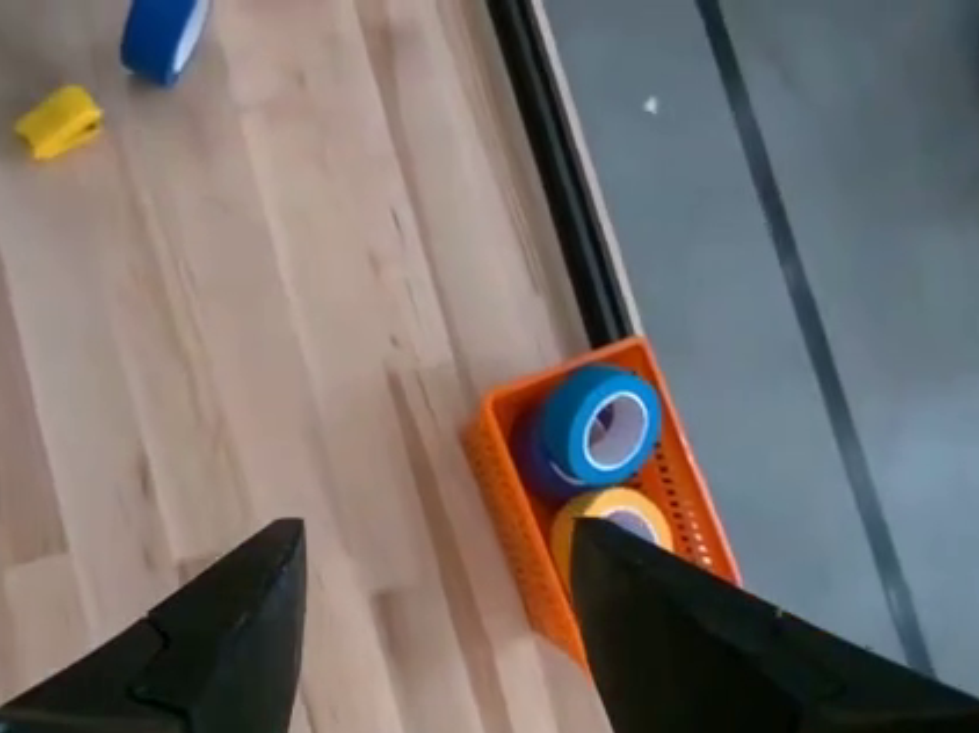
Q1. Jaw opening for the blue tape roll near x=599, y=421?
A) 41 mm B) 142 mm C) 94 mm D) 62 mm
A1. D

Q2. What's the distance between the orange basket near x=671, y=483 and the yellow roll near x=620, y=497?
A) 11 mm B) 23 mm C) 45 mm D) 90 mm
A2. C

